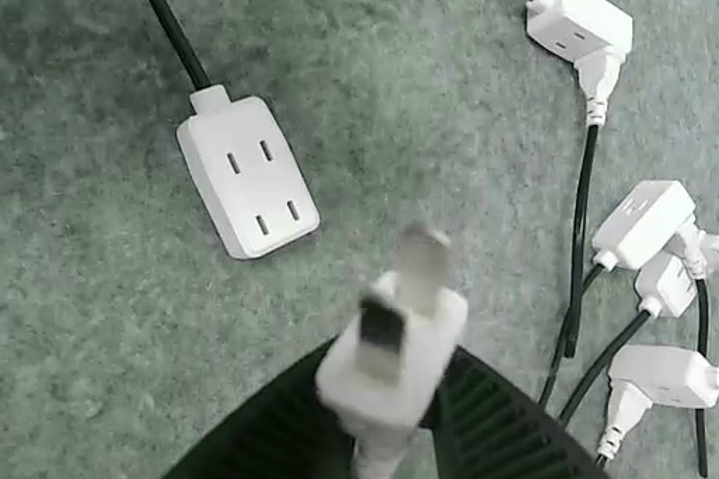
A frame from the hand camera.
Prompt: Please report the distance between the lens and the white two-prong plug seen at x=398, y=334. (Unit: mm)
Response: about 111mm

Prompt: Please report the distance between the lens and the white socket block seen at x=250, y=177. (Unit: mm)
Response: about 209mm

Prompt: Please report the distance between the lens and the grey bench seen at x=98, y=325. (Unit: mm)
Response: about 200mm

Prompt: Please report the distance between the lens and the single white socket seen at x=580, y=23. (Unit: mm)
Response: about 293mm

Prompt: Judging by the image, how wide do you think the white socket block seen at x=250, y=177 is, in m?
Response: about 0.033m

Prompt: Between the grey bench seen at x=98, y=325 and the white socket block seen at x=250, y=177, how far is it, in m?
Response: about 0.066m

